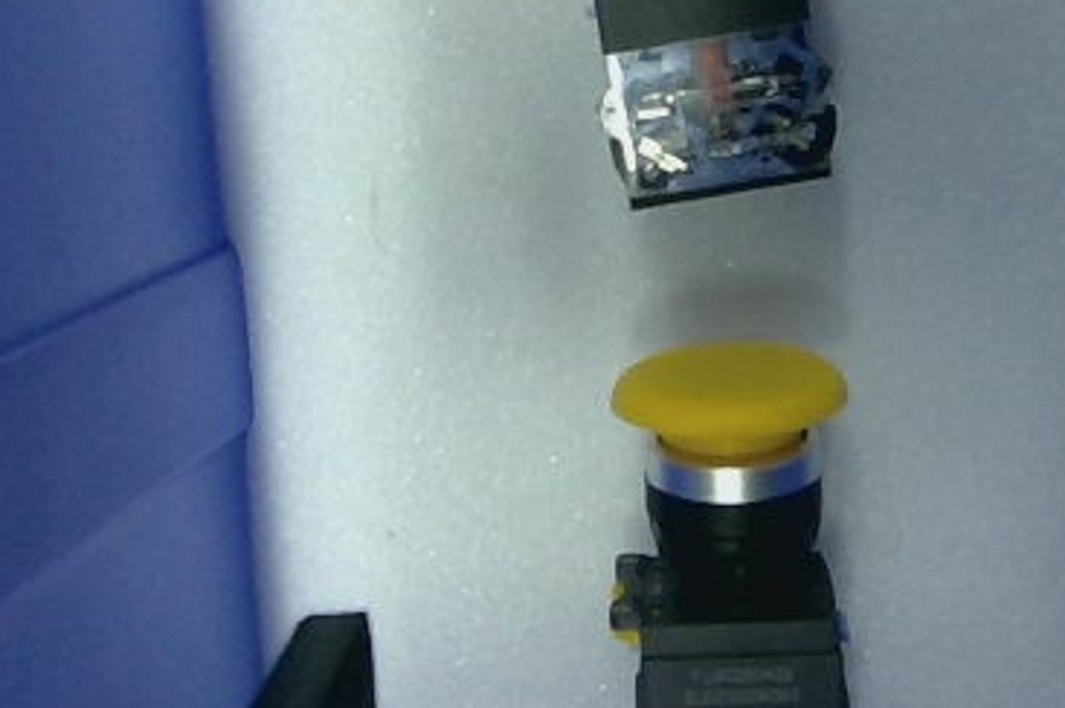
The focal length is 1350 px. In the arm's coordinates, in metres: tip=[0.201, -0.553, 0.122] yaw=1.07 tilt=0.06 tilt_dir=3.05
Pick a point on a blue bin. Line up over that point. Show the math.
Blue bin: at (4, 578)
Where the gripper would land: (782, 501)
Gap right in the image ≈ -0.099 m
Gap up in the image ≈ 0.006 m (measured in the arm's xy plane; from this camera angle, the point appears below the landing spot)
Image right, in the arm's axes = (cos(yaw), sin(yaw)) = (cos(1.07), sin(1.07)) = (0.480, 0.877)
Image up, in the arm's axes = (-sin(yaw), cos(yaw)) = (-0.877, 0.480)
Move = gap right × image right + gap up × image up = -0.099 × (0.480, 0.877) + 0.006 × (-0.877, 0.480) = (-0.053, -0.084) m
Target = tip + move = (0.201, -0.553) + (-0.053, -0.084) = (0.148, -0.637) m
Length of the move = √((-0.053)² + (-0.084)²) = 0.099 m
Lined up before the move (within 0.02 m)? 0.099 ≥ 0.02, so no
